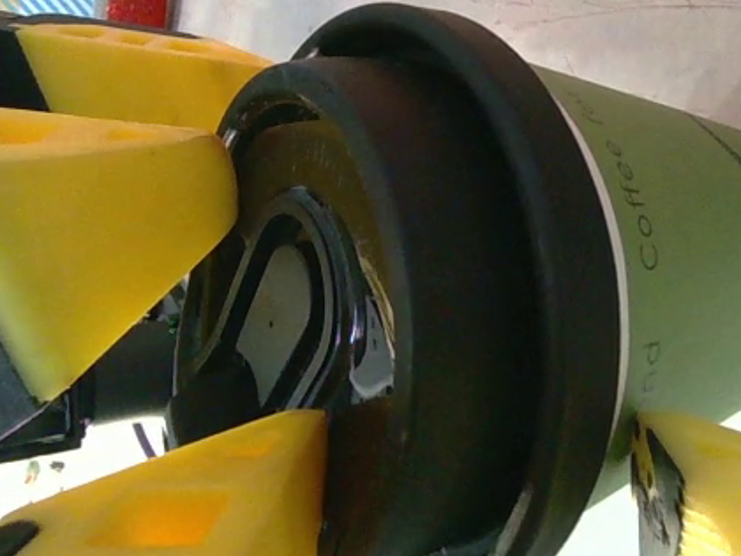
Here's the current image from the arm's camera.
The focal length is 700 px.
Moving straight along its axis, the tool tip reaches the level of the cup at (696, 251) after 20 millimetres.
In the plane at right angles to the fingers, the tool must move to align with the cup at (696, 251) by 31 millimetres right and 18 millimetres up.
